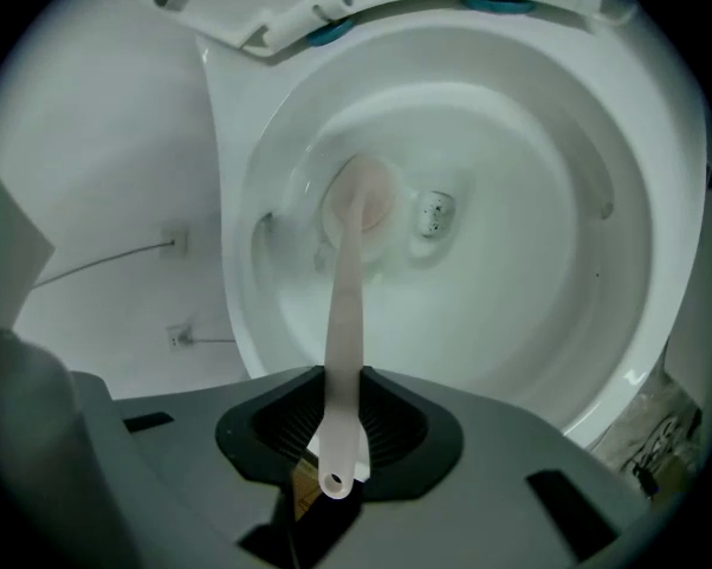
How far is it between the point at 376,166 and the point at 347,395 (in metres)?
0.24

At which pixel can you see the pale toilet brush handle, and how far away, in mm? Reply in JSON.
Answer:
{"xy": [344, 336], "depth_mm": 110}

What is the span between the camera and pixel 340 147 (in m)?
0.18

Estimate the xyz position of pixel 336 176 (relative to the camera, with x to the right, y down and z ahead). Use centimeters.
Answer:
(-2.4, -13.7, 20.3)

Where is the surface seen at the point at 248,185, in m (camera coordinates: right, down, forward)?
(-0.113, -0.106, 0.156)

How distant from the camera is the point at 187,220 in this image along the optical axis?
40.7cm

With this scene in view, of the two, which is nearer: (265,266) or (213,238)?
(265,266)

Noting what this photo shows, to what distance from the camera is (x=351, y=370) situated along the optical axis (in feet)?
0.34

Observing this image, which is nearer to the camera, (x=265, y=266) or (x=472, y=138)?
(x=472, y=138)

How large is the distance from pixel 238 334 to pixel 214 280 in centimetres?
48.3

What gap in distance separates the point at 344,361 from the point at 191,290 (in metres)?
0.63

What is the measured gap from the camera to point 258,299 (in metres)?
0.20

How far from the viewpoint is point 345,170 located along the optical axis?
19.3cm

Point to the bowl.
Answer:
[536, 277]

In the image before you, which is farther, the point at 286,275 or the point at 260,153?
the point at 286,275

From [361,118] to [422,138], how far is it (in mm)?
70

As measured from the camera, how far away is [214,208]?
0.47 m

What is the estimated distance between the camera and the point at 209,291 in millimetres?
497

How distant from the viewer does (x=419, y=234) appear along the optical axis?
0.952ft
